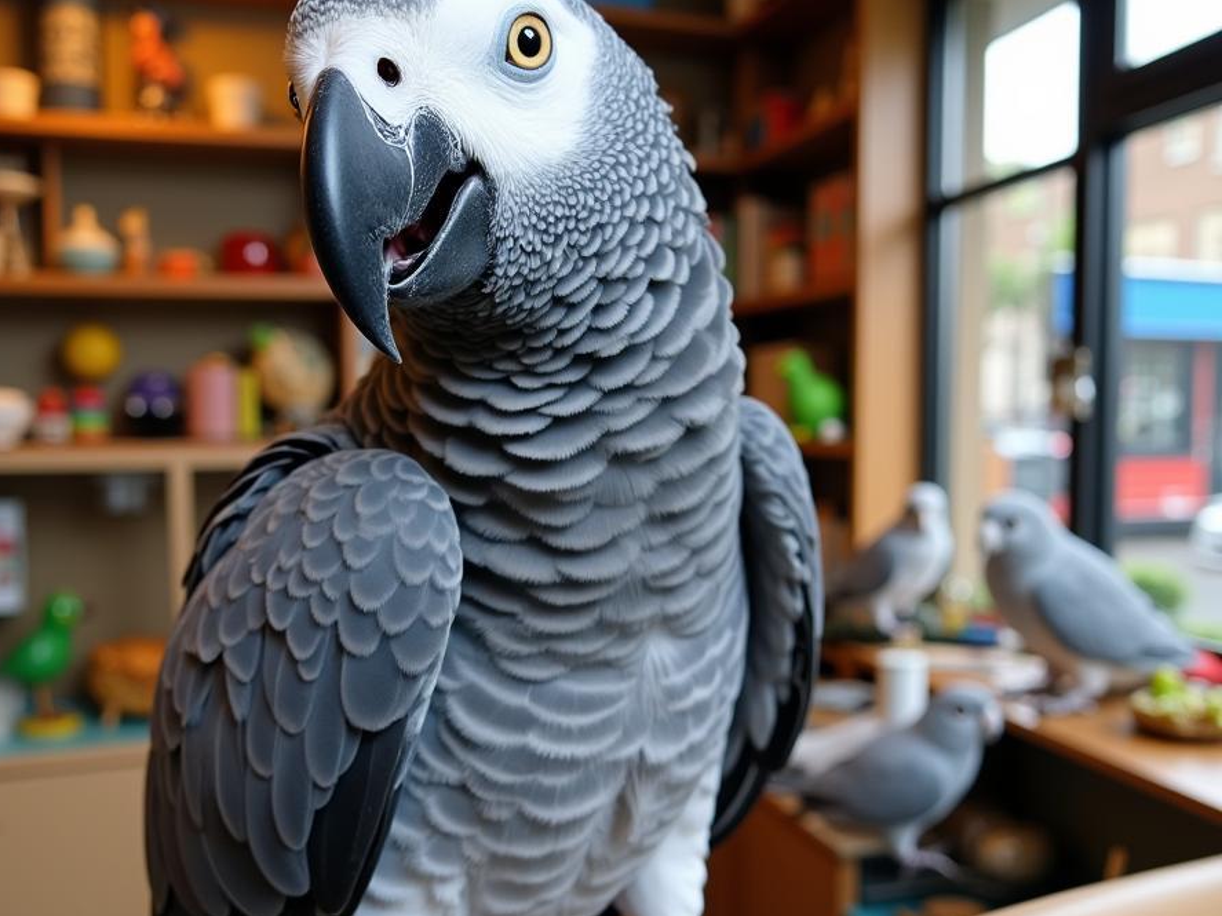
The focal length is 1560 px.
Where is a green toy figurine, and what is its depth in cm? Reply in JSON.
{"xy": [47, 667], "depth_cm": 191.3}
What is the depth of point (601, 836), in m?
0.881
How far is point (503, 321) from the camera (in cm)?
78.5
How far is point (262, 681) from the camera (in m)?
0.844
